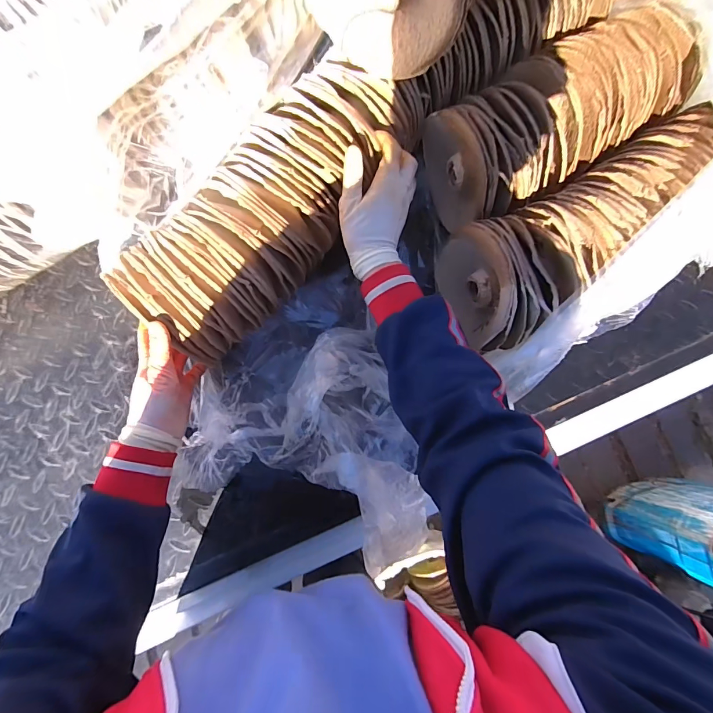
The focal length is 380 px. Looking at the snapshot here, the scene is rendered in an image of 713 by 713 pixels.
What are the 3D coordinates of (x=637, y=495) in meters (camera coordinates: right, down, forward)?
(0.871, 0.433, 1.213)

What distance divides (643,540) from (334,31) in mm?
1428

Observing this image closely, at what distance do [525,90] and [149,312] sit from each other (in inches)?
19.24

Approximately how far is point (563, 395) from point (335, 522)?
377 millimetres

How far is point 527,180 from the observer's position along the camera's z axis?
470 mm

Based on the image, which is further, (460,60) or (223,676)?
(460,60)

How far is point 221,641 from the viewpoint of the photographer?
268 millimetres

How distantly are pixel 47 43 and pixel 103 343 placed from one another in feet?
1.159

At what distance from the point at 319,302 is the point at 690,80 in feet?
1.832

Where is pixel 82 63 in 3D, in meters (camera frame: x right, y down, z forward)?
(-0.230, -0.246, 0.317)

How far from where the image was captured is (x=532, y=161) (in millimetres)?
457

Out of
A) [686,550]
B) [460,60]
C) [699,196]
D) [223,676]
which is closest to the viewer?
[223,676]

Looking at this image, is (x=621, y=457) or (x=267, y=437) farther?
(x=621, y=457)

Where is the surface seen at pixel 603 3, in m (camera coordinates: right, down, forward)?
(0.337, -0.483, 0.533)

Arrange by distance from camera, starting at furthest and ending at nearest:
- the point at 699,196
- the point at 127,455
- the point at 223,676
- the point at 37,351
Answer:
the point at 37,351 → the point at 699,196 → the point at 127,455 → the point at 223,676

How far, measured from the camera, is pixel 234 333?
450 mm

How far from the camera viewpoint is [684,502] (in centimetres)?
108.7

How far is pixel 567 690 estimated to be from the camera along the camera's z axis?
0.551 ft

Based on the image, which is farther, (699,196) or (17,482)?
(17,482)

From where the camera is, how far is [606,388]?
56.3 centimetres

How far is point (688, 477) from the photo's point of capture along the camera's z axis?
4.373ft

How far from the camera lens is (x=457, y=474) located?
0.317m

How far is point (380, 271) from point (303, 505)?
328 mm
